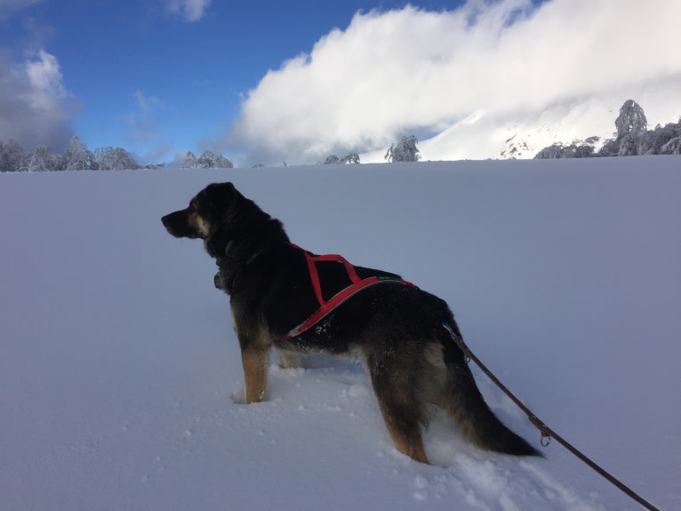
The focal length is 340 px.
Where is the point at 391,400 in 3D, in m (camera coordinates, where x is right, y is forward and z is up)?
(0.36, 2.39, -1.01)

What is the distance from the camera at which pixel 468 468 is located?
7.00 feet

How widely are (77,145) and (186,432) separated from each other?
134 feet

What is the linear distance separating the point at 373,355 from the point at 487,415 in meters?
0.84

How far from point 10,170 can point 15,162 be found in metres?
0.91

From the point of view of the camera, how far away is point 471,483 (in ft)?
6.67

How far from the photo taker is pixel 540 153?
40250mm

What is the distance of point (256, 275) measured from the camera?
10.4ft

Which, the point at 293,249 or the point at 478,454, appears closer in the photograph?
the point at 478,454

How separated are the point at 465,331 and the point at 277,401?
8.16 ft

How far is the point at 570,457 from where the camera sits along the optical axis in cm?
225

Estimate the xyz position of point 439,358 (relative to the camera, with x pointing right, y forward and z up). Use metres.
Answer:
(0.69, 2.39, -0.72)

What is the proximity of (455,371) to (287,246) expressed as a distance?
6.14 ft

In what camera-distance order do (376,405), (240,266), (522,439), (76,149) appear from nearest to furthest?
(522,439)
(376,405)
(240,266)
(76,149)

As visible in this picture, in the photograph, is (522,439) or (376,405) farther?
(376,405)

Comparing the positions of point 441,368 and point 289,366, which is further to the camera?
point 289,366

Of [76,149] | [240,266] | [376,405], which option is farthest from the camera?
[76,149]

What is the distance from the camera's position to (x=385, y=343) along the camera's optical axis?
247 cm

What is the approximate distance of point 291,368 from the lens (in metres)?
3.42

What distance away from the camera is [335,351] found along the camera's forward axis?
280 centimetres

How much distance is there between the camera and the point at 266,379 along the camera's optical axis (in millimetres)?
2969

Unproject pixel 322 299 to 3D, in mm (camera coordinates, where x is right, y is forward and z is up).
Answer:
(-150, 2818, -367)

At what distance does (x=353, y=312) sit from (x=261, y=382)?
3.44 ft
